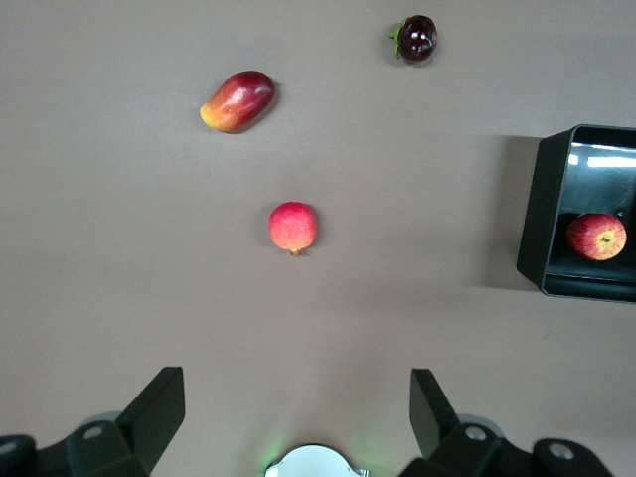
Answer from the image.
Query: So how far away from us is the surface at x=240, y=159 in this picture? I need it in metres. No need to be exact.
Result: Roughly 0.64 metres
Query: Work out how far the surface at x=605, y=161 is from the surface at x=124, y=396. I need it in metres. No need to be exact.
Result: Roughly 0.95 metres
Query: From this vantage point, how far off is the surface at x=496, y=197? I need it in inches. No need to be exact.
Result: Roughly 25 inches
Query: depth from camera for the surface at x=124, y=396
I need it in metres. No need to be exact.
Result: Roughly 0.73 metres
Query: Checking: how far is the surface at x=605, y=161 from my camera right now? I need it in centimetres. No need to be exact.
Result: Roughly 61 centimetres
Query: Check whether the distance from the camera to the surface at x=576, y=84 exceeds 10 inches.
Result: Yes
